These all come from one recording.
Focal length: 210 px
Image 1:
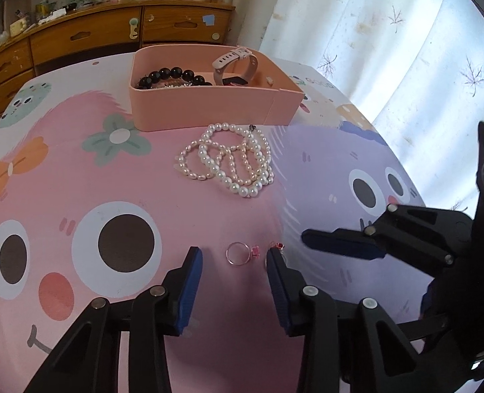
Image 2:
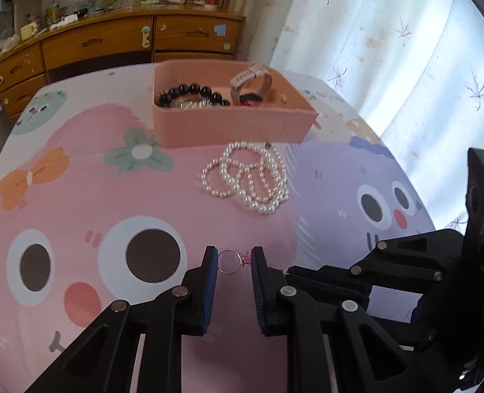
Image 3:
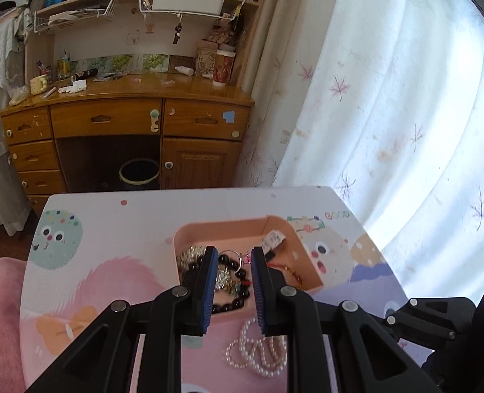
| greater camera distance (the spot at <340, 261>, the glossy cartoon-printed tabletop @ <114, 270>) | spot at <340, 261> |
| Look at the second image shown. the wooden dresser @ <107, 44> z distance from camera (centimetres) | 48.1 |
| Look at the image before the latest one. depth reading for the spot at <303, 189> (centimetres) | 20.7 |
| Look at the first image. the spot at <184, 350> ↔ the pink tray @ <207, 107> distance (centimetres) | 19.6 |
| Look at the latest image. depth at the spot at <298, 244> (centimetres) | 28.6 |
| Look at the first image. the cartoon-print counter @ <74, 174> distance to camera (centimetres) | 13.0 |
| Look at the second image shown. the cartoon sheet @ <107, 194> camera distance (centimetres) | 14.9 |
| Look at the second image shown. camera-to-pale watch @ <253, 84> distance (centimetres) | 29.1 |
